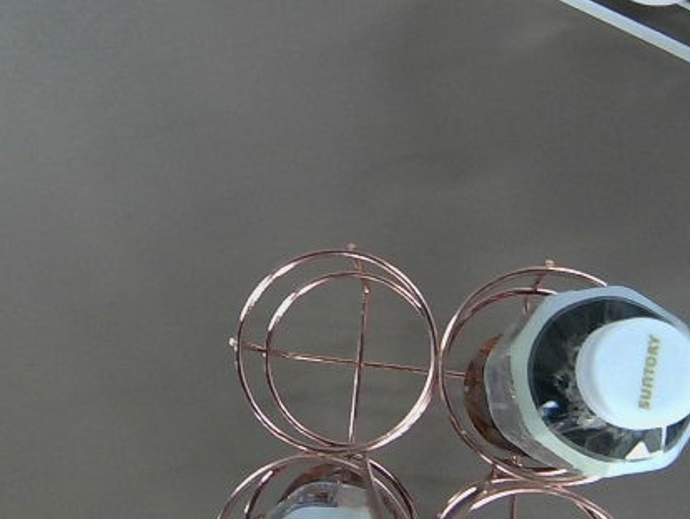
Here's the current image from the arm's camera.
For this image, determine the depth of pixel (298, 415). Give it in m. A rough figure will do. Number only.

0.50

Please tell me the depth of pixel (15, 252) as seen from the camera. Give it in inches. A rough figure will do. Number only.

21

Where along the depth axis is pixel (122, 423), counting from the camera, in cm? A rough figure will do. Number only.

51

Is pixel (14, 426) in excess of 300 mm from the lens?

Yep.

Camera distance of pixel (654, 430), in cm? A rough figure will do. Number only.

28

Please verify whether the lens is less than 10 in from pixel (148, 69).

Nope.

